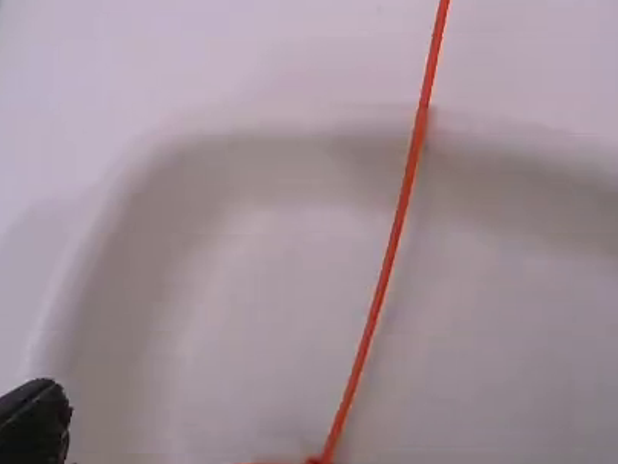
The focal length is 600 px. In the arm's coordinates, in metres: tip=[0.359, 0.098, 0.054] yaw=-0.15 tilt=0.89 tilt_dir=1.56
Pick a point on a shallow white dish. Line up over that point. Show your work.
Shallow white dish: pixel (121, 201)
Where the gripper would land: (414, 434)
Gap right in the picture ≈ -0.081 m
Gap up in the picture ≈ 0.065 m
Picture right, in the arm's axes = (cos(yaw), sin(yaw)) = (cos(-0.15), sin(-0.15)) = (0.989, -0.149)
Picture up, in the arm's axes = (-sin(yaw), cos(yaw)) = (0.149, 0.989)
Move = gap right · picture right + gap up · picture up = -0.081 · (0.989, -0.149) + 0.065 · (0.149, 0.989) = (-0.070, 0.076) m
Target = tip + move = (0.359, 0.098) + (-0.070, 0.076) = (0.289, 0.174) m
Length of the move = √((-0.070)² + 0.076²) = 0.103 m
Already lined up (within 0.02 m)? 0.103 ≥ 0.02, so no
